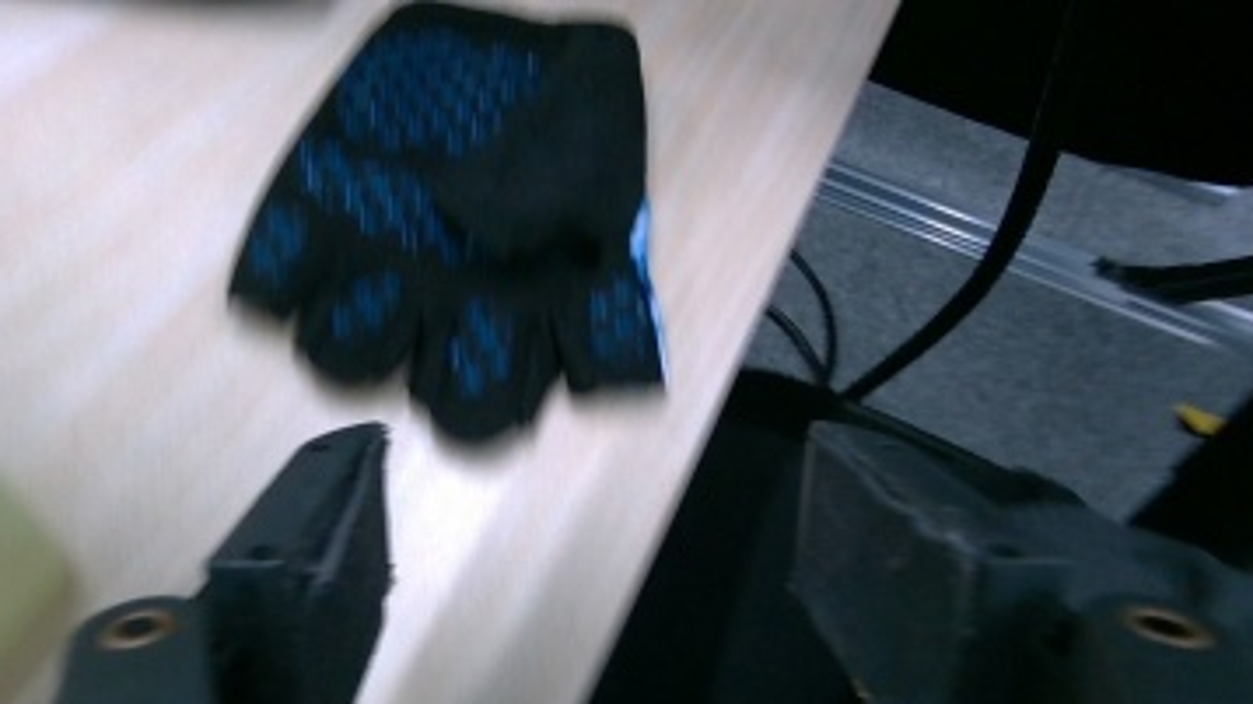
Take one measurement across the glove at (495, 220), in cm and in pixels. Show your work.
Actual span ≈ 8.6 cm
Edge pixels: (253, 220), (645, 220)
Apparent span = 645 - 253 = 392 px
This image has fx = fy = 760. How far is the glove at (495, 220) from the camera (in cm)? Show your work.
Depth = focal length · actual span / apparent span = 760 · 8.6 / 392 = 16.7 cm
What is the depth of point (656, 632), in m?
0.251
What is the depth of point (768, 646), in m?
0.243
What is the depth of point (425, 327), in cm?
15.3
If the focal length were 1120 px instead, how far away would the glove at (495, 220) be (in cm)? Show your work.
Depth = focal length · actual span / apparent span = 1120 · 8.6 / 392 = 24.6 cm
